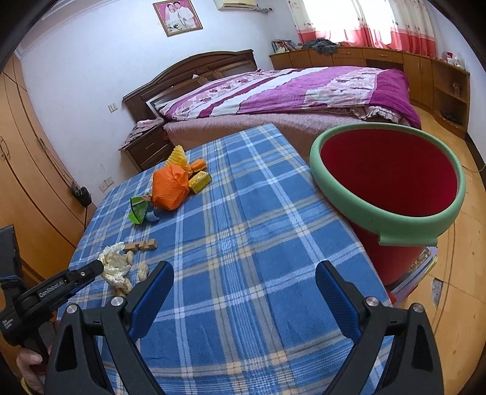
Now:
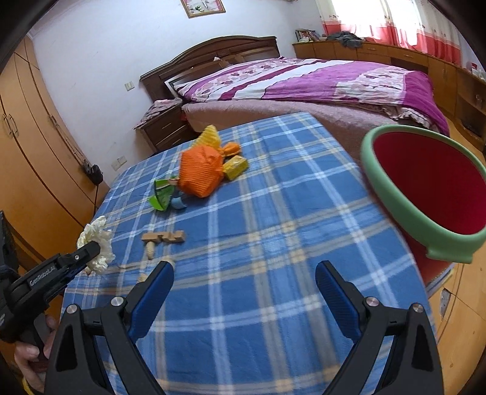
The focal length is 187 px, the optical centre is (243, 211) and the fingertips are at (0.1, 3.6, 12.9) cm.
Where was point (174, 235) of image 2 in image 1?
[148, 243]
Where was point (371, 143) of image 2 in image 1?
[319, 144]
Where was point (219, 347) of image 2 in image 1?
[181, 334]
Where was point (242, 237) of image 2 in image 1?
[201, 240]
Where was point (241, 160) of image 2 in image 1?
[204, 174]
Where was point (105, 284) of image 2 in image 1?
[94, 291]
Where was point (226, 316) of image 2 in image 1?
[186, 306]
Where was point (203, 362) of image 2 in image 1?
[169, 348]
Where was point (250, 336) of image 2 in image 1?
[205, 323]
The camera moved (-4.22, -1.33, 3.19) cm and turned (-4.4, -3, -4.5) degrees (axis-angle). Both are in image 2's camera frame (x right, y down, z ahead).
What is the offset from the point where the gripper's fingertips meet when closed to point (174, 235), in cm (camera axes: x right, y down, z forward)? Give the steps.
In image 1: (148, 243)
Lens distortion: too large to triangulate
Depth by eye ≈ 22.6 cm
Right of the camera ≈ -8.9 cm
Down from the camera ≈ 3.1 cm
Offset = (right, down, depth) - fingertips = (-8.9, 3.1, 22.6) - (0.1, 3.6, 12.9) = (-9.0, -0.5, 9.7) cm
Would closing now pinch that exact spot? no
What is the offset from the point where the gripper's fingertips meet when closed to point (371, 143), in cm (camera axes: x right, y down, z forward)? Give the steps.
In image 1: (319, 144)
Lens distortion: too large to triangulate
Depth by eye ≈ 19.6 cm
Right of the camera ≈ 17.2 cm
Down from the camera ≈ -9.2 cm
Offset = (right, down, depth) - fingertips = (17.2, -9.2, 19.6) - (0.1, 3.6, 12.9) = (17.1, -12.8, 6.7) cm
Would closing now pinch that exact spot? no
